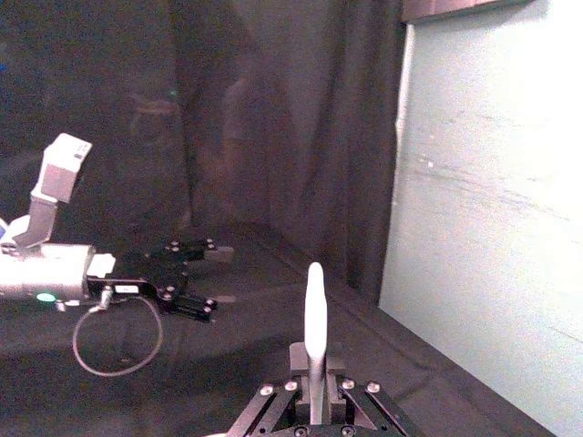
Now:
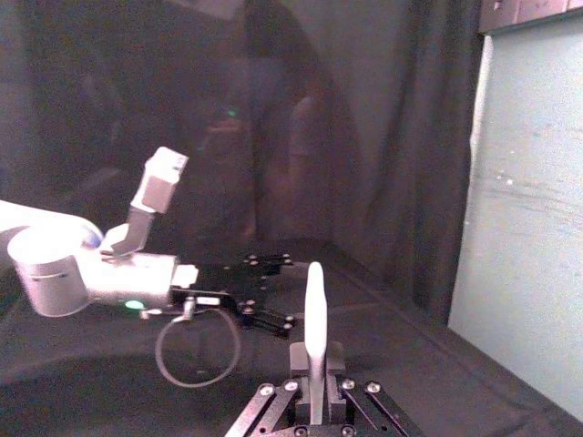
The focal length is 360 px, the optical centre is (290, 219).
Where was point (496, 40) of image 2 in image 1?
[417, 29]
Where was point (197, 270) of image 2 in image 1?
[114, 259]
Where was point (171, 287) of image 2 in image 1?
[87, 277]
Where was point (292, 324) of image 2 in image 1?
[213, 307]
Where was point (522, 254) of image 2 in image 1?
[441, 232]
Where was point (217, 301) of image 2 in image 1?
[136, 289]
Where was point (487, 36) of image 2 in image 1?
[410, 25]
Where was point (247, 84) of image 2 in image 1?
[175, 65]
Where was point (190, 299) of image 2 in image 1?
[107, 289]
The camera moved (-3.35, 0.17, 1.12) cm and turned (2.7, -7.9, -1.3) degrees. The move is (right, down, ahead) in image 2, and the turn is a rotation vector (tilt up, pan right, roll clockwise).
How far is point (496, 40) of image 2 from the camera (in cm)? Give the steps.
Match in image 1: (417, 29)
Lens distortion: small
Corrected for the turn = (417, 29) rotated by (-2.7, 7.9, 1.3) degrees = (477, 43)
Parallax in x = 477 − 496 = -19 px
Pixels from centre = 477 − 290 = 187 px
Depth = (focal length × move right − pixels from centre × move ahead) ÷ parallax = (360 × (-3.35) − 187 × 1.12) ÷ (-19) = (-1206 − 209.44) ÷ (-19) = -1415.44 ÷ (-19) = 74.5 cm
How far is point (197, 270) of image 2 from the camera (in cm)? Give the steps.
Match in image 1: (114, 259)
Lens distortion: small
Corrected for the turn = (114, 259) rotated by (-2.7, 7.9, 1.3) degrees = (170, 270)
Parallax in x = 170 − 197 = -27 px
Pixels from centre = 170 − 290 = -120 px
Depth = (focal length × move right − pixels from centre × move ahead) ÷ parallax = (360 × (-3.35) − (-120) × 1.12) ÷ (-27) = (-1206 − (-134.4)) ÷ (-27) = -1071.6 ÷ (-27) = 39.7 cm
